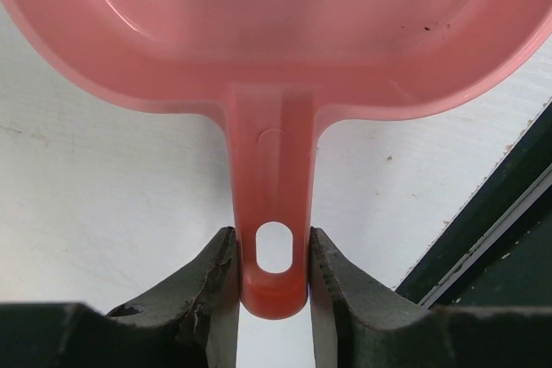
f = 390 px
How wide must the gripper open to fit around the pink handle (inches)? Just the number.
1
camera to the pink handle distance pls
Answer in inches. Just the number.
4
